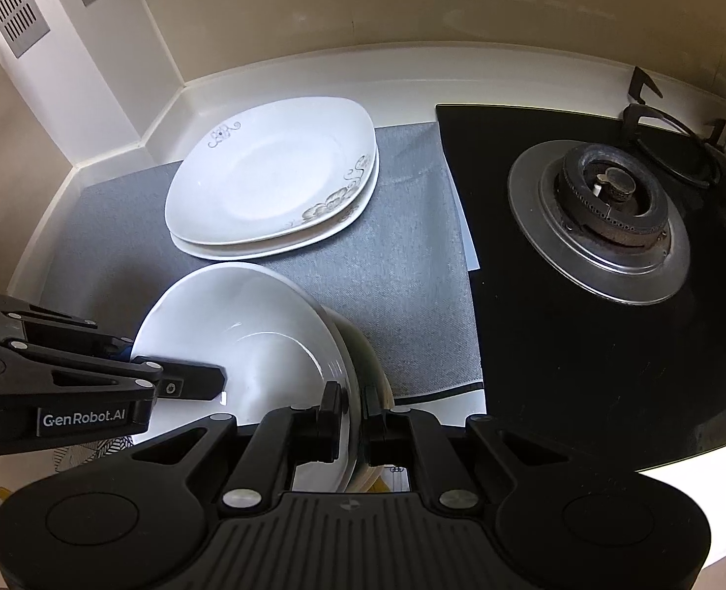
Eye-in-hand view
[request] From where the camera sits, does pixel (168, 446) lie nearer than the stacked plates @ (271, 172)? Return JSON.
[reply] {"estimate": true}
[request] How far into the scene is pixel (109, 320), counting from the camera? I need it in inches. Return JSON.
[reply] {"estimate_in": 11.7}
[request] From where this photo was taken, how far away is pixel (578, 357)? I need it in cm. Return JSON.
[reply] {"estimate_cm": 22.3}
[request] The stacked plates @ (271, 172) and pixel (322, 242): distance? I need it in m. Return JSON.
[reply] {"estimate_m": 0.098}
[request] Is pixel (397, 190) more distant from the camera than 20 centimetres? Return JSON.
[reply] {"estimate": true}
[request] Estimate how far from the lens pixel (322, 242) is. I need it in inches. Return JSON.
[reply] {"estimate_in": 11.8}
